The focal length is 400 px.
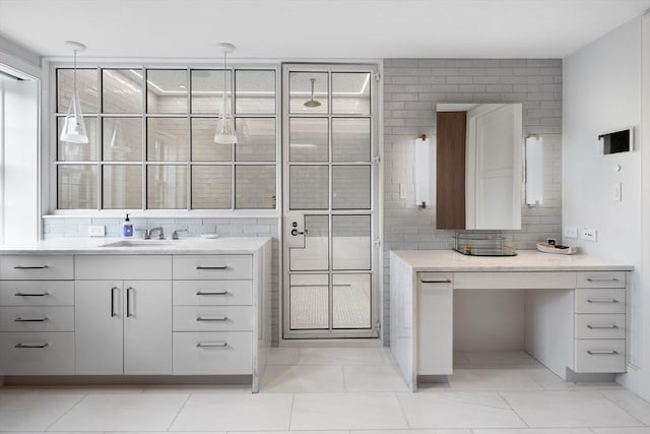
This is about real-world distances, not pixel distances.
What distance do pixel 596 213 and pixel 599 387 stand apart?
1.26 meters

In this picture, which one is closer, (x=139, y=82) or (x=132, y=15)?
(x=132, y=15)

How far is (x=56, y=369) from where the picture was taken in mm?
2779

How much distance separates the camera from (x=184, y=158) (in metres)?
3.61

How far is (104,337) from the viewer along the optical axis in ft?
9.10

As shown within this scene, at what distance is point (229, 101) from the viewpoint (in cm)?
363

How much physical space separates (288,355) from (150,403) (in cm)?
115

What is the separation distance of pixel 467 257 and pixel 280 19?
2.23 meters

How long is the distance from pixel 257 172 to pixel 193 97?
34.7 inches

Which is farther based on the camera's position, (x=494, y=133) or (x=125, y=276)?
(x=494, y=133)

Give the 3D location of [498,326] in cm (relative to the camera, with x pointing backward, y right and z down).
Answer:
(-356, 153, 97)

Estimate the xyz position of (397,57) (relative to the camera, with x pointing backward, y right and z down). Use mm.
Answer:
(-3500, 632, -1387)

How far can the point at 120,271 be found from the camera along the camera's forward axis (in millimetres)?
2773

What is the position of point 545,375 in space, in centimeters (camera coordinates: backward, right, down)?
(-304, 167, 120)

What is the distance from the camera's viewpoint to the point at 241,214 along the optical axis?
11.7 feet

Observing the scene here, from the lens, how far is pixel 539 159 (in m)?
3.46

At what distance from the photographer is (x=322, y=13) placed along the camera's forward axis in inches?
106

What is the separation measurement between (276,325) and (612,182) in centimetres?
288

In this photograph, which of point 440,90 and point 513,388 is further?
point 440,90

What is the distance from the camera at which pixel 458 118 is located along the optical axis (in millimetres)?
3459

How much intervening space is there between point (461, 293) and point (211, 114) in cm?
273
